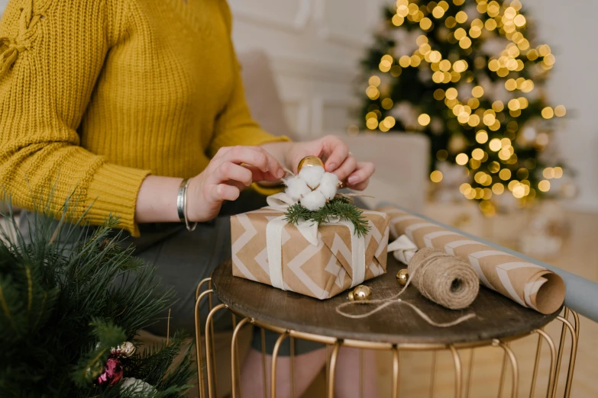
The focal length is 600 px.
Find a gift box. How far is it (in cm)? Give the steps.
Position in the image: (305, 257)
Endpoints: (232, 248), (385, 257)
Size in pixels = sqrt((385 - 232)^2 + (257 - 248)^2) = 153 px
Physical size ≈ 20.0 cm
Depth = focal length * physical size / size in pixels = 600 * 20.0 / 153 = 78.4 cm
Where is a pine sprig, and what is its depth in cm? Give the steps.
Position in the image: (330, 213)
Endpoints: (286, 210), (366, 219)
Size in pixels = sqrt((366 - 286)^2 + (219 - 210)^2) = 81 px
Physical size ≈ 10.6 cm
Depth = focal length * physical size / size in pixels = 600 * 10.6 / 81 = 78.5 cm
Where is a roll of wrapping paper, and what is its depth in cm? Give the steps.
Position in the image: (486, 262)
Endpoints: (377, 209), (564, 300)
Size in pixels = sqrt((564 - 377)^2 + (300 - 209)^2) = 208 px
Physical size ≈ 26.8 cm
Depth = focal length * physical size / size in pixels = 600 * 26.8 / 208 = 77.3 cm
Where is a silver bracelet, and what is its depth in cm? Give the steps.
Position in the image: (183, 204)
Endpoints: (182, 181), (187, 229)
Size in pixels = sqrt((187 - 182)^2 + (229 - 181)^2) = 48 px
Physical size ≈ 7.2 cm
Depth = focal length * physical size / size in pixels = 600 * 7.2 / 48 = 90.0 cm
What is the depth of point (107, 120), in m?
1.010
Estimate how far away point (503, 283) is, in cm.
75.4
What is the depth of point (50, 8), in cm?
88.5
